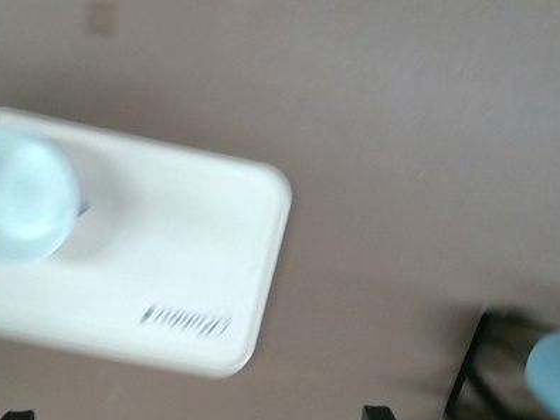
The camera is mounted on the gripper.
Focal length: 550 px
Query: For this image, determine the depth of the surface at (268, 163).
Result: 521 millimetres
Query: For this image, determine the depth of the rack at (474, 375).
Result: 568 millimetres
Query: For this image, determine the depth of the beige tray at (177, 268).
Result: 538 millimetres
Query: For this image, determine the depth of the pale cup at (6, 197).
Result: 488 millimetres
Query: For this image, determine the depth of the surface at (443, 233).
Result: 554 millimetres
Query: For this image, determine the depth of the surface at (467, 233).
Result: 557 millimetres
